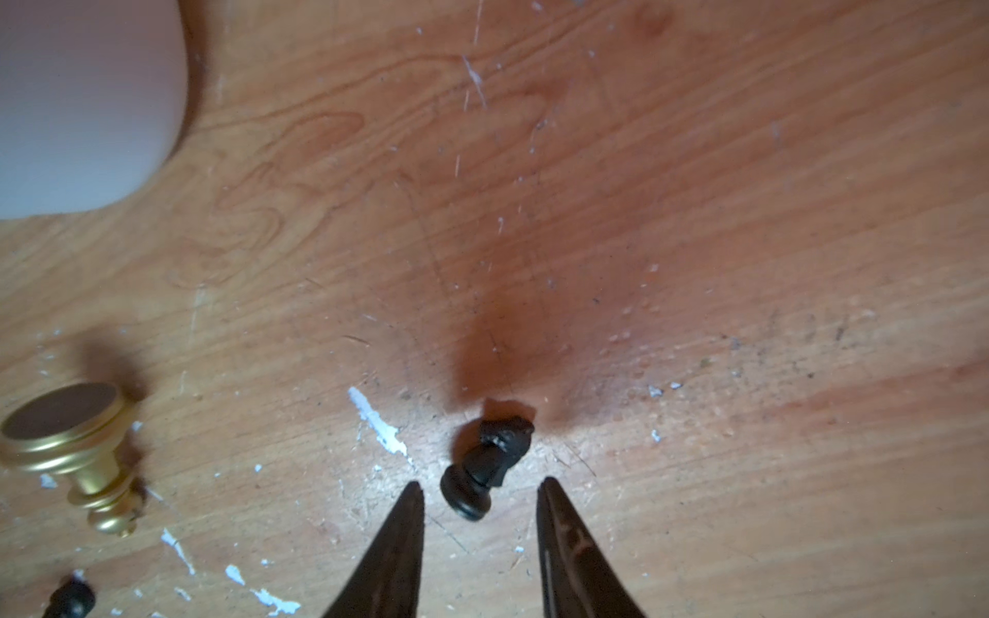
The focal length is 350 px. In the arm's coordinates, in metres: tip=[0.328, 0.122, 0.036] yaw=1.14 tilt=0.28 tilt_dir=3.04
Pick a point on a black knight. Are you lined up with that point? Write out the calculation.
Black knight: at (495, 455)
Where the gripper would land: (489, 468)
Offset right in the image ≈ 0.002 m
Offset up in the image ≈ 0.003 m
Image right, in the arm's axes = (cos(yaw), sin(yaw)) = (cos(1.14), sin(1.14)) = (0.418, 0.909)
Image up, in the arm's axes = (-sin(yaw), cos(yaw)) = (-0.909, 0.418)
Move = offset right · image right + offset up · image up = 0.002 · (0.418, 0.909) + 0.003 · (-0.909, 0.418) = (-0.002, 0.003) m
New position = tip + move = (0.328, 0.122) + (-0.002, 0.003) = (0.326, 0.125) m
Length of the move = √((-0.002)² + 0.003²) = 0.004 m
Lined up (within 0.02 m)? 0.004 < 0.02, so yes
